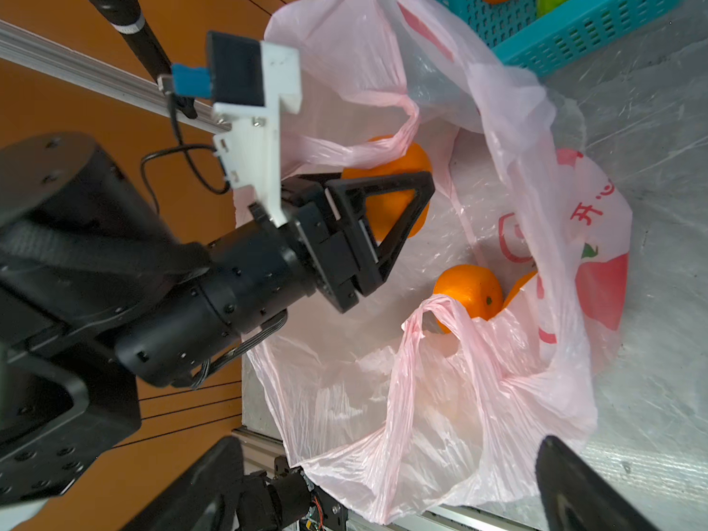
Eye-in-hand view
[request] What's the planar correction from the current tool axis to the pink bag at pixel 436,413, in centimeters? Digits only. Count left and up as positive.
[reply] [-3.6, -10.0]
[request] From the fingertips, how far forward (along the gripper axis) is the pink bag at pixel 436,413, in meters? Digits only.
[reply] 0.098
